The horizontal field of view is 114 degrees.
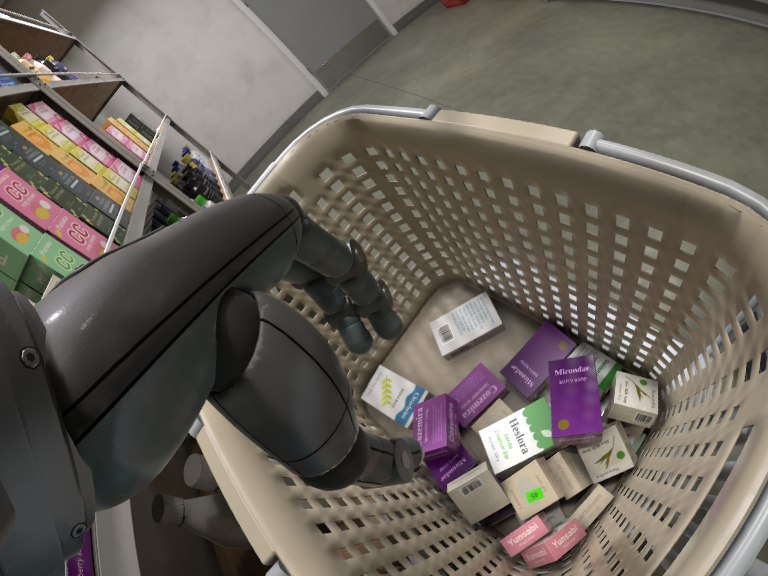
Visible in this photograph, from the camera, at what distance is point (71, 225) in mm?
396

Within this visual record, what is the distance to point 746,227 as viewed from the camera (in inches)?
5.85

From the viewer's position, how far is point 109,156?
2.303 feet

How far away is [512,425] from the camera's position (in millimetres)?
428

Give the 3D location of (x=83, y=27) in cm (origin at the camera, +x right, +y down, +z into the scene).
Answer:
(-213.5, -185.1, 169.2)

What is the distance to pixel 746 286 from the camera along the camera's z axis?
168 mm

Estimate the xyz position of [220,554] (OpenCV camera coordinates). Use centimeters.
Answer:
(-32.5, 52.9, 59.0)

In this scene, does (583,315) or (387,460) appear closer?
(387,460)

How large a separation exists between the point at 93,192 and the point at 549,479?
0.796 metres

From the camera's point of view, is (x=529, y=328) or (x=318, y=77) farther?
(x=318, y=77)

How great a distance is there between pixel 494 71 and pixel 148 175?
168.4 centimetres

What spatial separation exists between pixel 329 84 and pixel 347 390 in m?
3.292

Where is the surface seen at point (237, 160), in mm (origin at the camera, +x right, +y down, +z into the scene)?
(-1186, -1032, 2852)

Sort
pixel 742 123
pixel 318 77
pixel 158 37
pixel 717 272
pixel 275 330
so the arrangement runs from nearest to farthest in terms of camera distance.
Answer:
pixel 275 330 < pixel 717 272 < pixel 742 123 < pixel 158 37 < pixel 318 77

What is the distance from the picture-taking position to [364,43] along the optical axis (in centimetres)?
280.8

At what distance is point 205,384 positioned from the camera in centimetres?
7.3

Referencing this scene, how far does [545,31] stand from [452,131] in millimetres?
2033

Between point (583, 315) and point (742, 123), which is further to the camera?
point (742, 123)

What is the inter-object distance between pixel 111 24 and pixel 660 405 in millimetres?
3363

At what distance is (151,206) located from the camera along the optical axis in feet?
4.951

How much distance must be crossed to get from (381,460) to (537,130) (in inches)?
9.45

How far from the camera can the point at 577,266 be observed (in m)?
0.336

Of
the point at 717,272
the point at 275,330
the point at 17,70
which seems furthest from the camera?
the point at 17,70
